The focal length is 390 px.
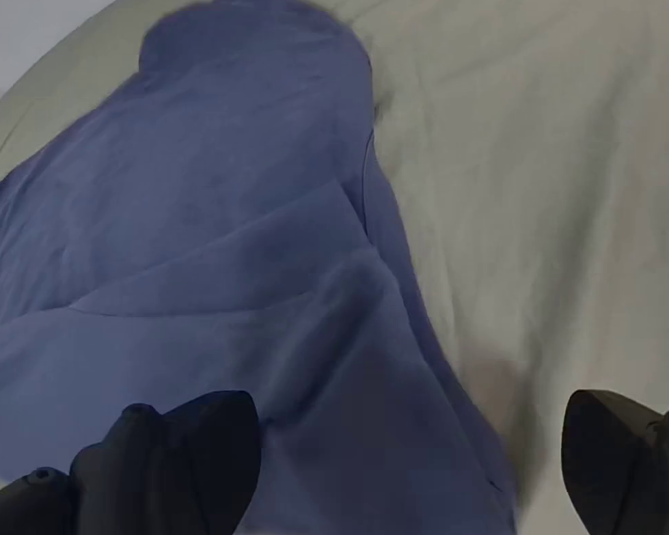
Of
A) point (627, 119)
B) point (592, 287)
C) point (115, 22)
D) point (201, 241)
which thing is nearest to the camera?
point (592, 287)

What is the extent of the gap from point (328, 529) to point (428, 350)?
0.278ft

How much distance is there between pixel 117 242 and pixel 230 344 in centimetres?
14.1

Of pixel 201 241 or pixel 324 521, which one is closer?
pixel 324 521

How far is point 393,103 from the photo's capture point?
22.1 cm

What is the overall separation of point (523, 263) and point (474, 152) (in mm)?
68

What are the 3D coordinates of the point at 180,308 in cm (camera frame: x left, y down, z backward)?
(9.3, 2.5, -22.3)

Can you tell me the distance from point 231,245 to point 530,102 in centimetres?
19.4

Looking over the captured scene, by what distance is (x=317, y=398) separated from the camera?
0.170m

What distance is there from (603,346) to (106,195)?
362 millimetres

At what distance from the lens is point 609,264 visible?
0.137 meters

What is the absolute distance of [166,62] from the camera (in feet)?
1.163

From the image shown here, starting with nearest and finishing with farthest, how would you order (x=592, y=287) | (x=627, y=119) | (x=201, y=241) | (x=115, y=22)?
(x=592, y=287) < (x=627, y=119) < (x=201, y=241) < (x=115, y=22)

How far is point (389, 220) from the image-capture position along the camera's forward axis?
0.607 feet

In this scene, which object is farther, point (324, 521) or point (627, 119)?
point (627, 119)

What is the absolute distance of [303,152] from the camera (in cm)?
23.4

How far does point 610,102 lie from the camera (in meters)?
0.170

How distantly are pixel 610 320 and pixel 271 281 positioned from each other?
0.163m

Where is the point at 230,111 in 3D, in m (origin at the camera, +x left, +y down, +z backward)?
(0.084, -0.118, -0.281)

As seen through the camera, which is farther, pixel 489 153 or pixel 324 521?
pixel 489 153

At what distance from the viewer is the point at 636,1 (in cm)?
20.1

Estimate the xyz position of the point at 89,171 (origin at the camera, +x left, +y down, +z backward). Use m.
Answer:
(0.245, -0.086, -0.331)

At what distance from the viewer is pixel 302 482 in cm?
14.7
